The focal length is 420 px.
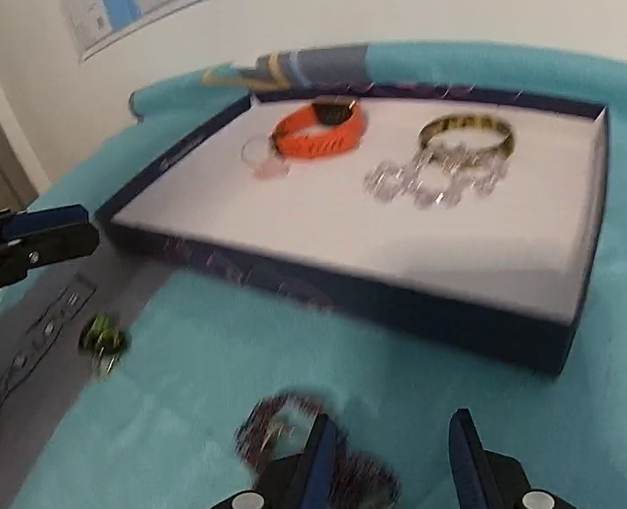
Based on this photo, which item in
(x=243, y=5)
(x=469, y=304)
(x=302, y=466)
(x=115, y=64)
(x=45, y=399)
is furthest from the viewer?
(x=115, y=64)

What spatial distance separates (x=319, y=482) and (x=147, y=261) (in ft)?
0.694

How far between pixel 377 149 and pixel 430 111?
0.051 metres

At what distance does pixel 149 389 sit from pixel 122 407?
0.017m

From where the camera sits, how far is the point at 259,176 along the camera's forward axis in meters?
0.291

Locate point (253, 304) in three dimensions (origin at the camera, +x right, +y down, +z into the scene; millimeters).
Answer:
(-29, 23, 196)

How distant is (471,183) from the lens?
0.216 meters

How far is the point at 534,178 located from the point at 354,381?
0.153m

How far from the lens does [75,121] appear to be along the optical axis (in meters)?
0.851

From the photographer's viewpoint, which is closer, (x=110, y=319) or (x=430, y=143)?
(x=110, y=319)

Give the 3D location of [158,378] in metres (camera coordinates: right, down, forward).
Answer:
(-0.075, 0.054, 0.180)

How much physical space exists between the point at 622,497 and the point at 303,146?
0.263 metres

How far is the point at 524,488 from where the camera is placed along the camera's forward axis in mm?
70

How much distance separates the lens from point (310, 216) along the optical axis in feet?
0.768

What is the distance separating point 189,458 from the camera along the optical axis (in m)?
0.143

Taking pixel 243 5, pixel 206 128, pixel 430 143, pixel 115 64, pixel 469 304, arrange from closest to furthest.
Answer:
pixel 469 304 < pixel 430 143 < pixel 206 128 < pixel 243 5 < pixel 115 64

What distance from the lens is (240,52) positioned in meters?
0.465

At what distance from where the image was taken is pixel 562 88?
0.871 ft

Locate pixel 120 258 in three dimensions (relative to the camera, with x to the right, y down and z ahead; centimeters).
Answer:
(-13.8, -0.2, 27.6)

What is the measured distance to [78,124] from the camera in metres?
0.851

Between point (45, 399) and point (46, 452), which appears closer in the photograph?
point (46, 452)

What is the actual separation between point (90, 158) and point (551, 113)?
0.569 m
